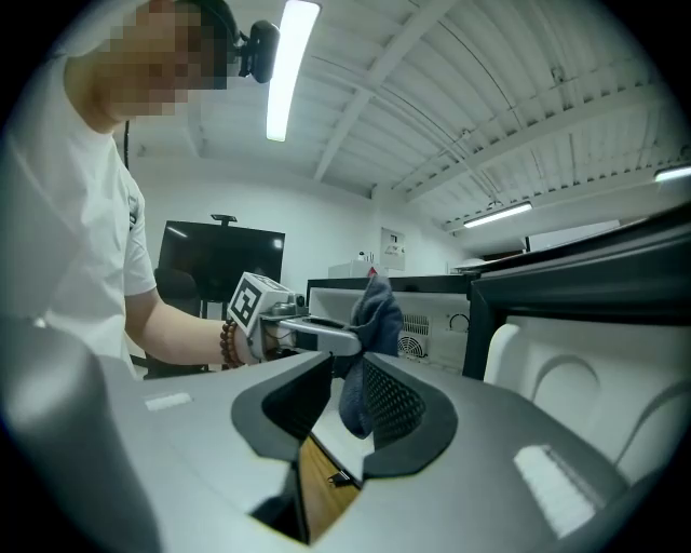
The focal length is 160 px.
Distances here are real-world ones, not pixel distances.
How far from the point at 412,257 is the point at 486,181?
1685 millimetres

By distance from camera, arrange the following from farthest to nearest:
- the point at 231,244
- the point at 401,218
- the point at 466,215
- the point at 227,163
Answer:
the point at 466,215 > the point at 401,218 > the point at 227,163 > the point at 231,244

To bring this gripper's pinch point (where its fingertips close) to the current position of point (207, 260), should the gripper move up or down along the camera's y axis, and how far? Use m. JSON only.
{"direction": "up", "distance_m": 0.170}

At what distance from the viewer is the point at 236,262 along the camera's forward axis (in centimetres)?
133.9

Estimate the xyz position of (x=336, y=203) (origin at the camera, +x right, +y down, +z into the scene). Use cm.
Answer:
(-19.2, -101.5, 225.0)

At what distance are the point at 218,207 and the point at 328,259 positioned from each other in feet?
5.015

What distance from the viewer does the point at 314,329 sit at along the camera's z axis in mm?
155

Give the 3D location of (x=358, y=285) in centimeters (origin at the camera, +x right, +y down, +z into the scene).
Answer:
(1.7, 2.1, 28.5)

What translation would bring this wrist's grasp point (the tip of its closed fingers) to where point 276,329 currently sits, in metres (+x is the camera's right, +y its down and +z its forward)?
(-0.077, 0.012, 0.067)

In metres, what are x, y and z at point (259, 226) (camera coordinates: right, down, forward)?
(-1.078, -0.567, 1.770)

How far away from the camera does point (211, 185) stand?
152.9 centimetres

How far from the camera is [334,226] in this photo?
7.198 feet

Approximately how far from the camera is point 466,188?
2.162 meters

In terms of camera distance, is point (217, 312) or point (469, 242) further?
point (469, 242)

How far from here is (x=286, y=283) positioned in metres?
1.844

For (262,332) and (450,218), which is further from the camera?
(450,218)

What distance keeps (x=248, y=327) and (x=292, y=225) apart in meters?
1.986

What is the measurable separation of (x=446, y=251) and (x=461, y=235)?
687 mm

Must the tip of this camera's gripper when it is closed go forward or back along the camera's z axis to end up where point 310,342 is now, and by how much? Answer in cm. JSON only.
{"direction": "forward", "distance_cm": 4.9}

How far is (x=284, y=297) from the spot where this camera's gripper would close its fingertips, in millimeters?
145

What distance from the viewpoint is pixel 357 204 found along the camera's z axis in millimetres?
2411

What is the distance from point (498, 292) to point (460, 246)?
4642mm

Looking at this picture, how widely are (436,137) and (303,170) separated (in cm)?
177.1

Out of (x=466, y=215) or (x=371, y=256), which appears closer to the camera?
(x=371, y=256)

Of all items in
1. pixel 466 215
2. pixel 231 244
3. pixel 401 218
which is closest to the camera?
pixel 231 244

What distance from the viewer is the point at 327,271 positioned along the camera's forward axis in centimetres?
208.4

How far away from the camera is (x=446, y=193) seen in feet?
7.986
